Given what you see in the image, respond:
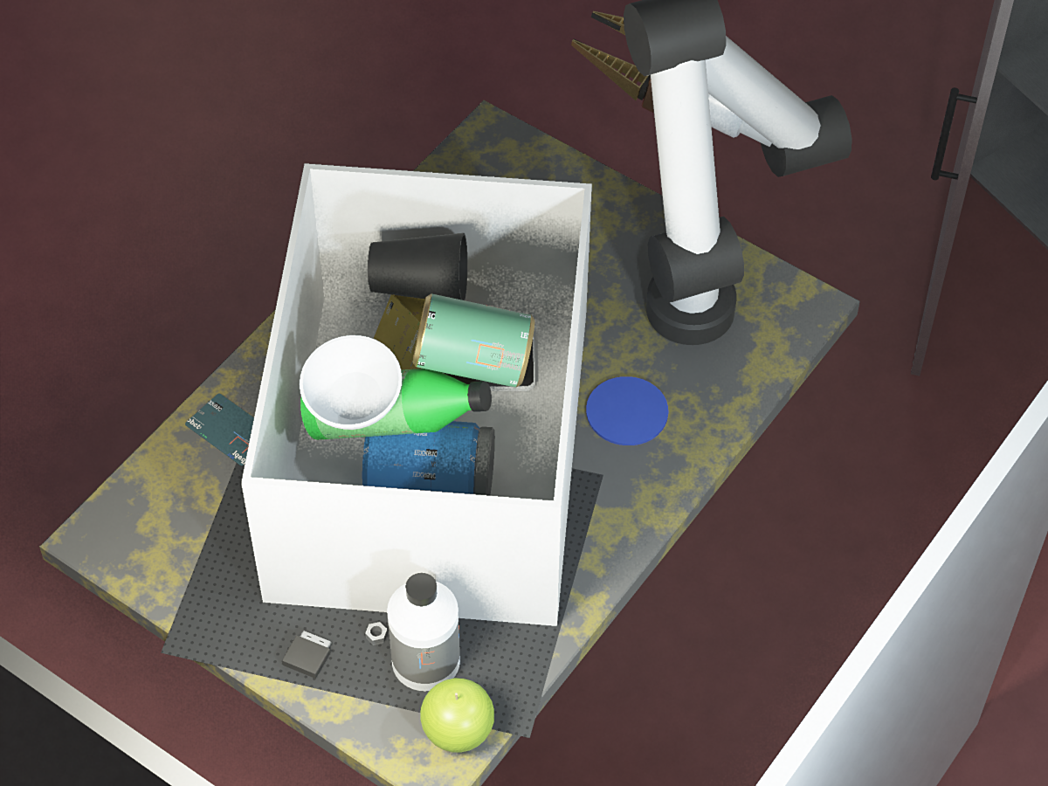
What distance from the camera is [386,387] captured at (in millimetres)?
2222

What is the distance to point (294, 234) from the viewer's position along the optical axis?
89.39 inches

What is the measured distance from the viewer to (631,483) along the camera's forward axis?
2359 mm

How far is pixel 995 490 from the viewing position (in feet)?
6.922

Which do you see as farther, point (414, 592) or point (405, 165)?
point (405, 165)

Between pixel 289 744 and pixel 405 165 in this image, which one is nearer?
pixel 289 744

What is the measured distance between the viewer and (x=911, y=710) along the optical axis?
7.792ft

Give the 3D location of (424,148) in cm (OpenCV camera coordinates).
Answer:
(-16.0, -39.3, 359.8)

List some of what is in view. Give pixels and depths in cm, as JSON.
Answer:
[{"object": "jar", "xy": [432, 460], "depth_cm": 227.7}, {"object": "coaster", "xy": [627, 410], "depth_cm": 240.9}]

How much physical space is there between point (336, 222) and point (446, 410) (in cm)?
29.1

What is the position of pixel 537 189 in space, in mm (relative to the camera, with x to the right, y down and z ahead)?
(14, -211, 2317)

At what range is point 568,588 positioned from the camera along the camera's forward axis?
228.3 centimetres

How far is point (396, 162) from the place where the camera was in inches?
141.00

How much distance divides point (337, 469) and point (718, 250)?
46.8 cm

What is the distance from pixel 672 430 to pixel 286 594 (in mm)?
455

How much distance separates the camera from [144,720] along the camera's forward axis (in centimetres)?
299.7

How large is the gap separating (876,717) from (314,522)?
581mm

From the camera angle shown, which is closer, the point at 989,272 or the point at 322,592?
the point at 322,592
